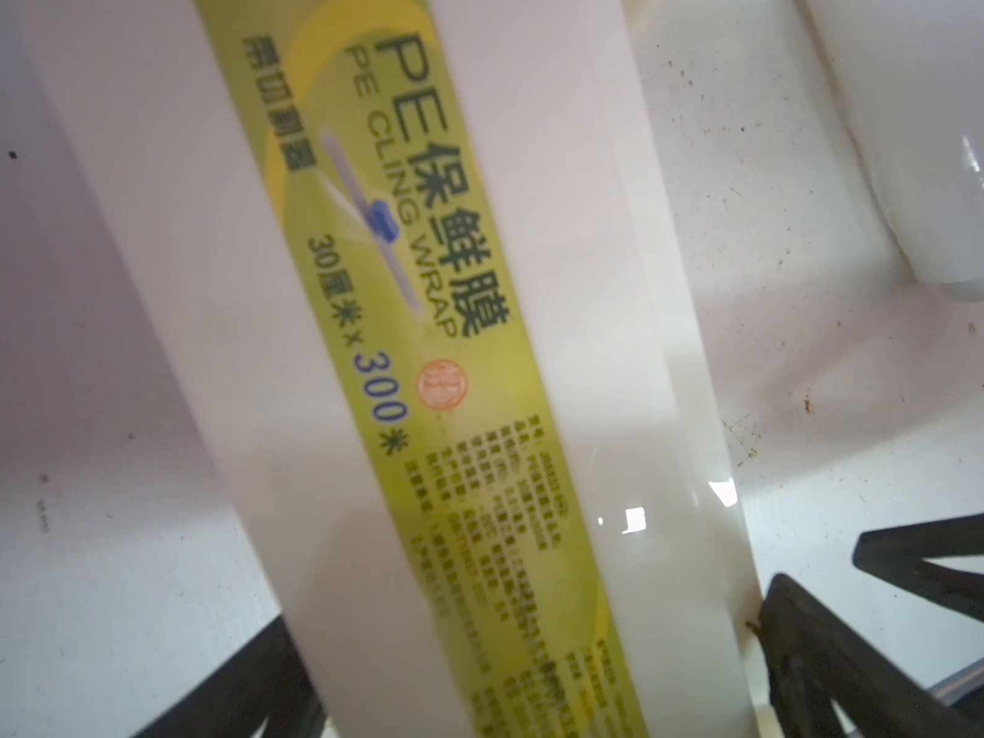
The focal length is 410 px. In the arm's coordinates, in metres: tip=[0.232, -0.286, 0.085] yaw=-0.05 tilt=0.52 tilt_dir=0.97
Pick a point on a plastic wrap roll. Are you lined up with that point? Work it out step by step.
Plastic wrap roll: pixel (954, 158)
Going straight down, the gripper lands at: (549, 595)
Gap right in the image ≈ 0.176 m
Gap up in the image ≈ 0.122 m
Image right, in the arm's axes = (cos(yaw), sin(yaw)) = (cos(-0.05), sin(-0.05)) = (0.999, -0.050)
Image up, in the arm's axes = (-sin(yaw), cos(yaw)) = (0.050, 0.999)
Move = gap right * image right + gap up * image up = 0.176 * (0.999, -0.050) + 0.122 * (0.050, 0.999) = (0.182, 0.113) m
Target = tip + move = (0.232, -0.286) + (0.182, 0.113) = (0.414, -0.173) m
Distance to move = sqrt(0.182^2 + 0.113^2) = 0.214 m
Lined up (within 0.02 m)? 0.214 >= 0.02, so no
